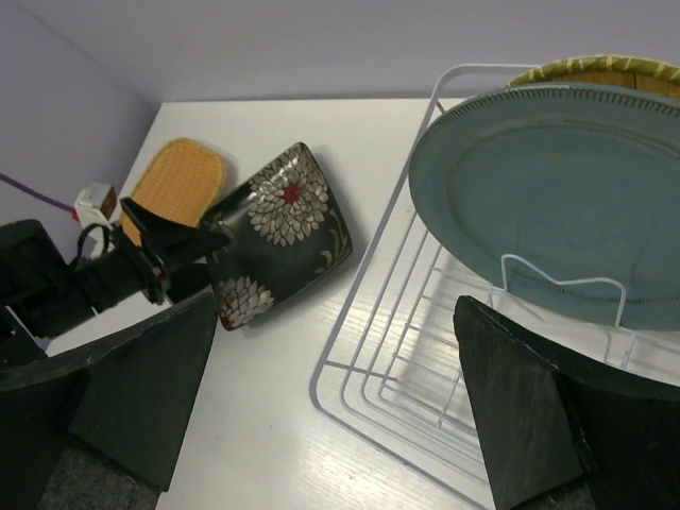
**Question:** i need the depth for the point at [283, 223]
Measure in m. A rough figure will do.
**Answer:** About 0.53 m.

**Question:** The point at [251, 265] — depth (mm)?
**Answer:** About 529 mm.

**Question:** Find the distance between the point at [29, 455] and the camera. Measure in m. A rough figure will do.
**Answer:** About 0.07 m.

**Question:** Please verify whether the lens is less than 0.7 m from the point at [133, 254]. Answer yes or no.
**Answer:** Yes.

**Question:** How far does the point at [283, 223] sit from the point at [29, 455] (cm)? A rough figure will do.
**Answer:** About 47 cm.

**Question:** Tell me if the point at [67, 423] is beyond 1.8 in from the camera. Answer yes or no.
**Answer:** Yes.

